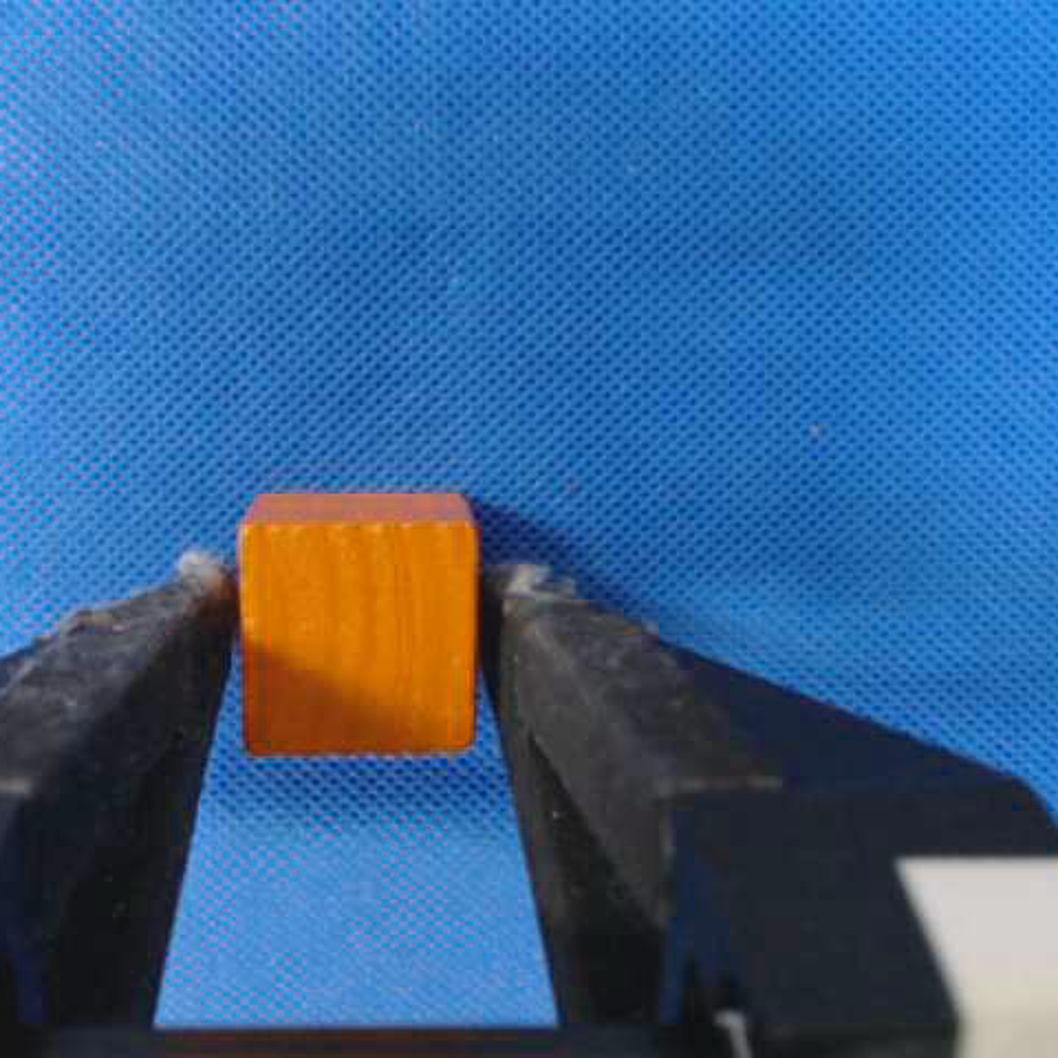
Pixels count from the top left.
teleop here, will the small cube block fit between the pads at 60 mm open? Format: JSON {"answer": true}
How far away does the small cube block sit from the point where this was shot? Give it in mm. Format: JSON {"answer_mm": 164}
